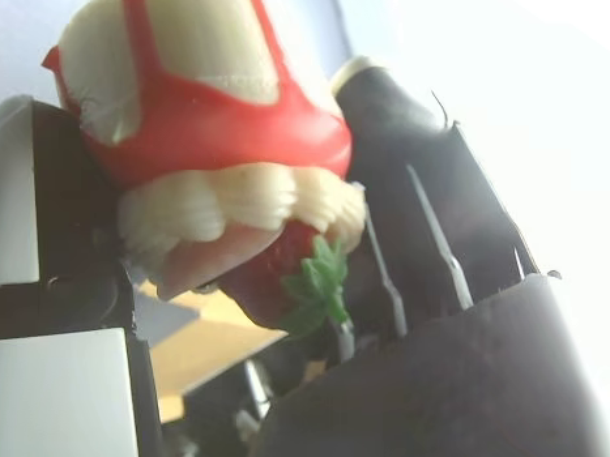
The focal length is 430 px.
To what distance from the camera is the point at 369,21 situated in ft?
1.30

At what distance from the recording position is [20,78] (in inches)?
11.01

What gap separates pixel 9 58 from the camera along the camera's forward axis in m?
0.27

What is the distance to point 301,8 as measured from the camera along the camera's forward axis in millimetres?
392

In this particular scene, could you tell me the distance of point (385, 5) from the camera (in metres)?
0.36

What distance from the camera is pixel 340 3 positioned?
0.41 metres
